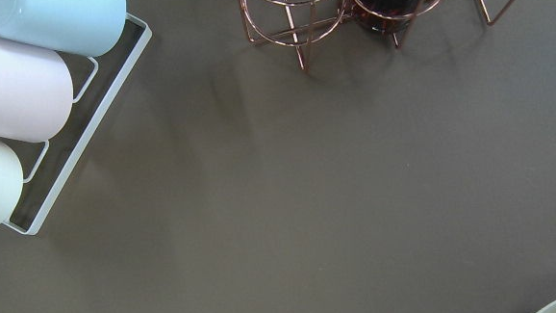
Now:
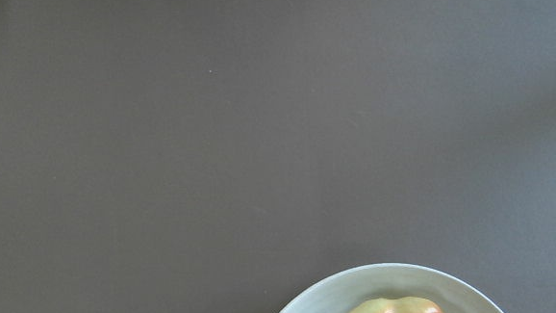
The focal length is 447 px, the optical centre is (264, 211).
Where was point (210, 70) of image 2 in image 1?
[408, 164]
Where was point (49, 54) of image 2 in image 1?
[293, 180]
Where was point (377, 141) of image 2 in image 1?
[550, 189]
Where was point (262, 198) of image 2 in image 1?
[469, 253]
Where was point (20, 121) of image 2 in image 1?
[288, 233]
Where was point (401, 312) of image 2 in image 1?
out of view
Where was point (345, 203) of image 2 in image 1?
[535, 244]
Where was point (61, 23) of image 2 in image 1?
[295, 156]
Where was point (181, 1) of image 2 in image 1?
[374, 116]
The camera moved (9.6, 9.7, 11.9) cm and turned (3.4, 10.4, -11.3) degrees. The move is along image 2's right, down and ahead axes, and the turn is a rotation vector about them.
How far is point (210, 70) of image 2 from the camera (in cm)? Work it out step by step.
Same point in image 1: (408, 164)
Lens distortion: small
Corrected for the turn = (408, 164) rotated by (-3.4, -10.4, 11.3) degrees = (326, 212)
Shift in y = 212 - 70 = 142 px
Pixels from centre = 212 - 211 = 1 px
Depth = (focal length * move down - pixels from centre * move ahead) / shift = (447 * 9.7 - 1 * 11.9) / 142 = (4335.9 - 11.9) / 142 = 4324 / 142 = 30.5 cm
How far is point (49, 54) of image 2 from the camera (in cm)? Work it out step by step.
Same point in image 1: (293, 180)
Lens distortion: small
Corrected for the turn = (293, 180) rotated by (-3.4, -10.4, 11.3) degrees = (215, 205)
Shift in x = 215 - 49 = 166 px
Pixels from centre = 215 - 264 = -49 px
Depth = (focal length * move right - pixels from centre * move ahead) / shift = (447 * 9.6 - (-49) * 11.9) / 166 = (4291.2 - (-583.1)) / 166 = 4874.3 / 166 = 29.4 cm
